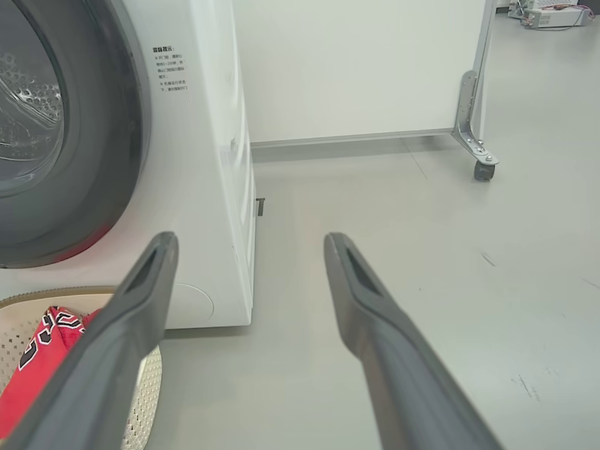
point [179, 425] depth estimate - 50.3 cm
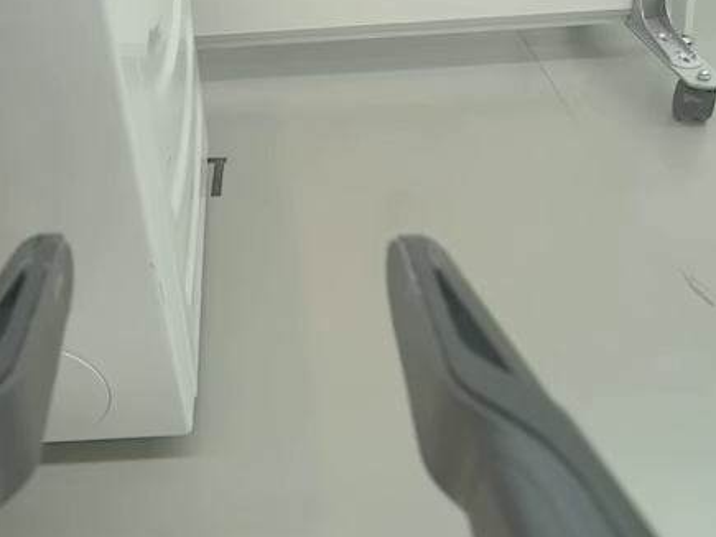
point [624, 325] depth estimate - 76.3 cm
